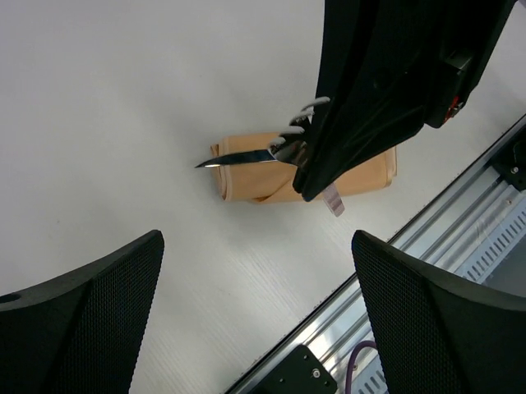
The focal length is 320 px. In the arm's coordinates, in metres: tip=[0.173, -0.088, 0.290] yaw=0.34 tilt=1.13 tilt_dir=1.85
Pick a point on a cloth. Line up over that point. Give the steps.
Cloth: at (258, 182)
Where the gripper would land: (230, 265)
Offset right in the picture ≈ 0.035 m
Offset up in the picture ≈ 0.108 m
Picture right, in the arm's axes = (cos(yaw), sin(yaw)) = (cos(0.34), sin(0.34)) = (0.943, 0.333)
Picture up, in the arm's axes = (-sin(yaw), cos(yaw)) = (-0.333, 0.943)
Move = offset right × picture right + offset up × picture up = 0.035 × (0.943, 0.333) + 0.108 × (-0.333, 0.943) = (-0.003, 0.113) m
Target = tip + move = (0.173, -0.088) + (-0.003, 0.113) = (0.170, 0.025) m
Length of the move = √((-0.003)² + 0.113²) = 0.113 m
Lined up to begin with (within 0.02 m)? 0.113 ≥ 0.02, so no
